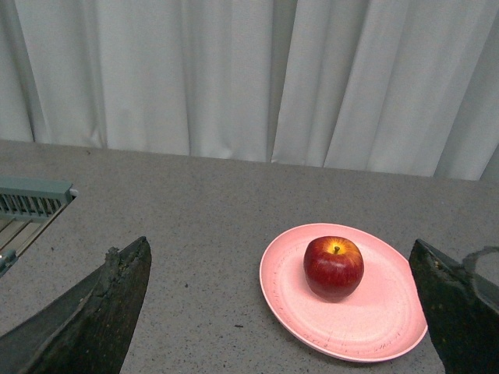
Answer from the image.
To grasp the apple, the gripper must open about 7.5 cm.
The range from the camera to the plate is 40.0 cm.
The estimated depth of the slatted grey fixture from the camera is 62.2 cm.
